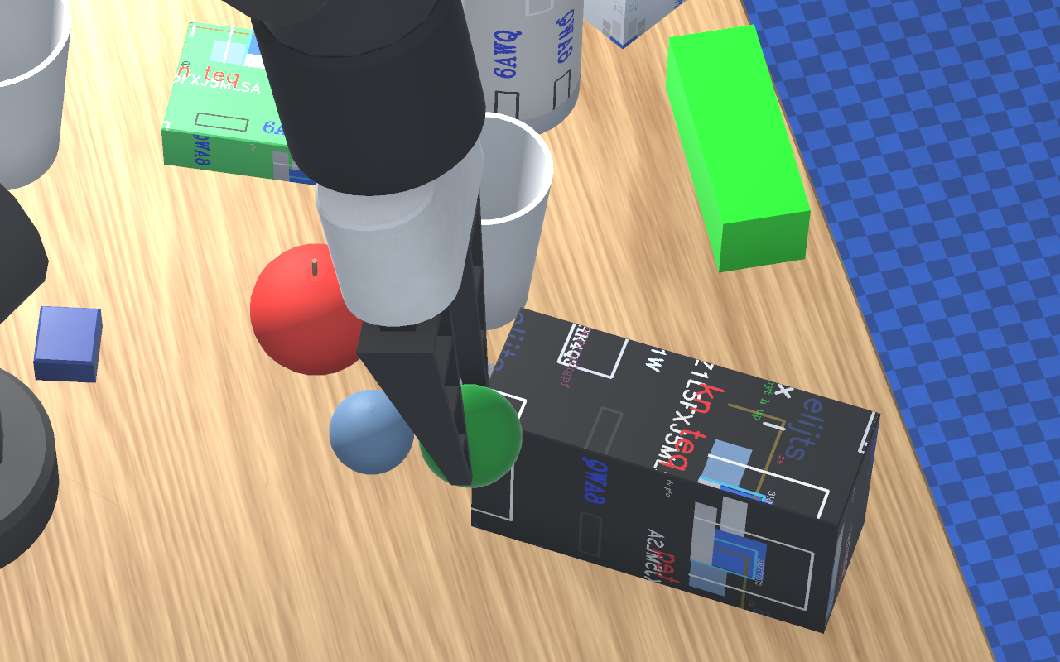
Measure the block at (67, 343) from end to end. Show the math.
Actual span ≈ 3.6 cm
Edge pixels: (66, 380), (69, 307)
Apparent span = √((69 - 66)² + (380 - 307)²) = 73 px
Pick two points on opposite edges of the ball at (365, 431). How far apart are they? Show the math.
Actual span ≈ 3.9 cm
Edge pixels: (343, 401), (392, 468)
Apparent span = √((392 - 343)² + (468 - 401)²) = 83 px
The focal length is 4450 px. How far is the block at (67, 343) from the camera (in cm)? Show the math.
Depth = focal length × actual span / apparent span = 4450 × 3.6 / 73 = 219.5 cm
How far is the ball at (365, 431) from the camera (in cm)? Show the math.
Depth = focal length × actual span / apparent span = 4450 × 3.9 / 83 = 209.1 cm
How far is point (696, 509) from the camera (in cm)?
199.7
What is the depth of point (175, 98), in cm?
218.0
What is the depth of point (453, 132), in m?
1.545
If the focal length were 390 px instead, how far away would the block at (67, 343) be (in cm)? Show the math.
Depth = focal length × actual span / apparent span = 390 × 3.6 / 73 = 19.2 cm
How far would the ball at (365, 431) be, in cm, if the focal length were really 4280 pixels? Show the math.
Depth = focal length × actual span / apparent span = 4280 × 3.9 / 83 = 201.1 cm
